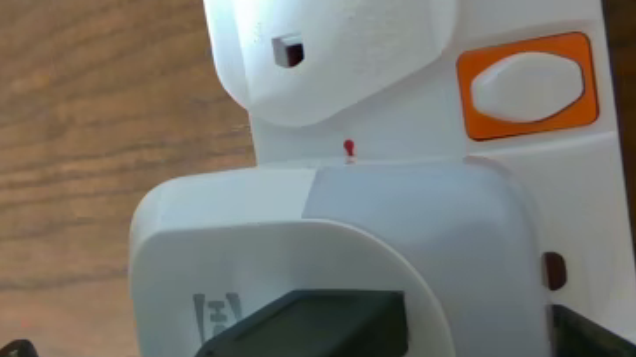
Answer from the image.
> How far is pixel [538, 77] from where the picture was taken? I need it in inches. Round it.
Around 4 inches.
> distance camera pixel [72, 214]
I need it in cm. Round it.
Around 17 centimetres.
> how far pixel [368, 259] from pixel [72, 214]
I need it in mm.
Around 130 millimetres.
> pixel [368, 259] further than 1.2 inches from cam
Yes.
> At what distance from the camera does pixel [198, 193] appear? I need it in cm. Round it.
Around 9 centimetres.
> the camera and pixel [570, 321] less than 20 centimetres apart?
Yes.
